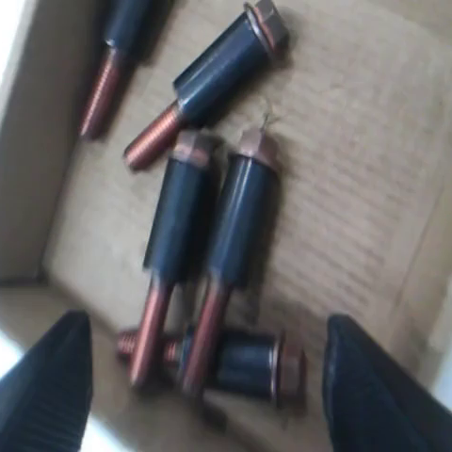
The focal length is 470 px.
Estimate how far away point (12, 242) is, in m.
0.203
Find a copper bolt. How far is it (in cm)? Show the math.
Pixel: (109, 75)
Edges: (88, 137), (117, 50)
Span in pixels = sqrt((117 - 88)**2 + (137 - 50)**2) = 92 px
True span ~ 3.9 cm
Depth = focal length * true span / span in pixels = 470 * 3.9 / 92 = 19.9 cm
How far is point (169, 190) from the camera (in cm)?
17.5
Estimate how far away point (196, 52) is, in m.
0.190
